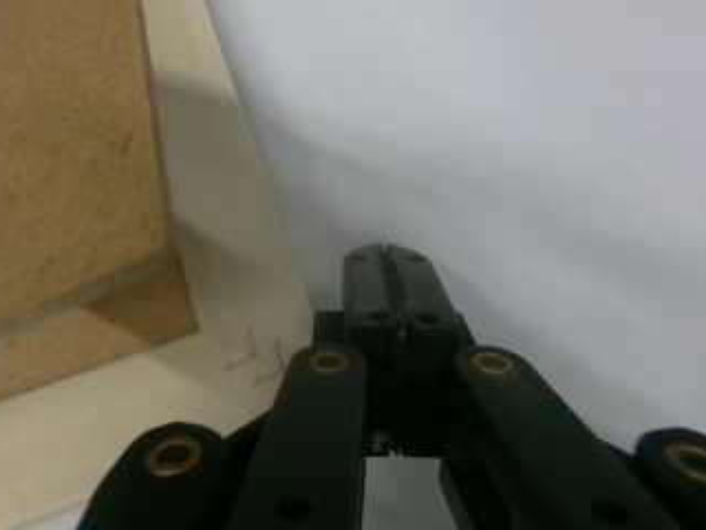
Judging by eye, pixel (x=473, y=208) is 12.8 centimeters from the camera.
Judging by eye, pixel (x=340, y=356) is 7.4 centimeters from the camera.
Judging by eye, pixel (x=689, y=228) is 12.8 centimeters from the camera.
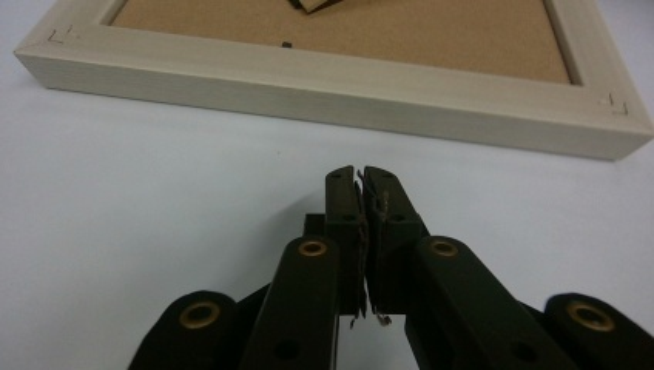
Judging by eye, pixel (x=3, y=116) is 17.9 centimeters from the camera.
Judging by eye, pixel (x=378, y=116) is 18.3 centimeters from the camera.
Judging by eye, pixel (x=77, y=161) is 16.8 centimeters from the camera.
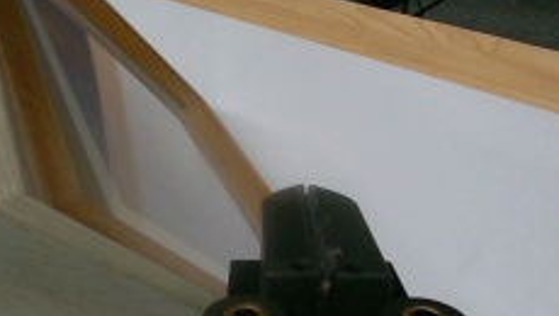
Judging by eye, pixel (x=353, y=139) is 33.7 centimeters from the camera.
Judging by eye, pixel (x=270, y=103) is 37.4 centimeters from the camera.
Judging by eye, pixel (x=472, y=125) is 33.6 centimeters from the camera.
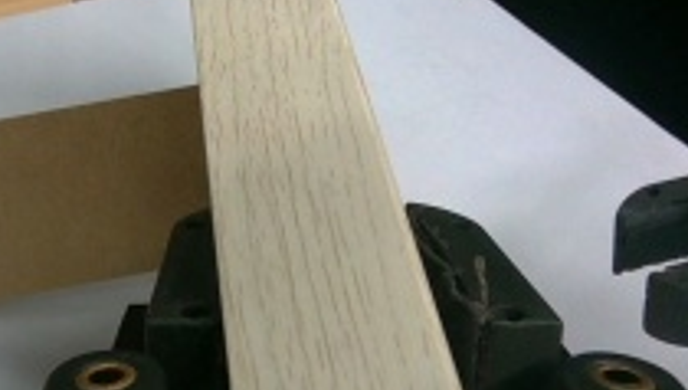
Judging by eye, pixel (x=335, y=270) is 7.2 centimeters from the camera.
Judging by eye, pixel (x=620, y=250) is 18.9 centimeters from the camera.
Judging by eye, pixel (x=375, y=158) is 8.4 centimeters from the camera.
